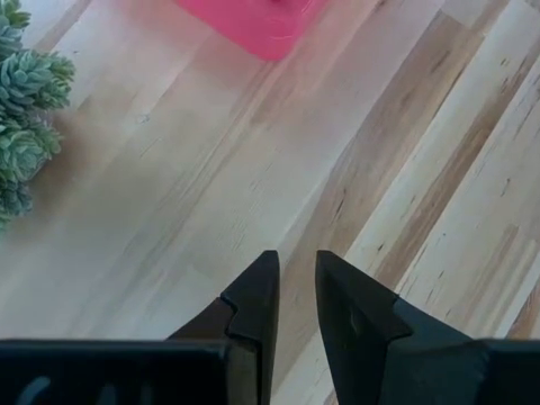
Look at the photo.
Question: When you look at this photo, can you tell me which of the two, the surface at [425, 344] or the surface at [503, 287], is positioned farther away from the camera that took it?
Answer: surface at [503, 287]

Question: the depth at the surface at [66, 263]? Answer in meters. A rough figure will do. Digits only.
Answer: 0.26

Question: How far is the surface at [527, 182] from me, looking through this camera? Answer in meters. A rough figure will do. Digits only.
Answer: 0.28

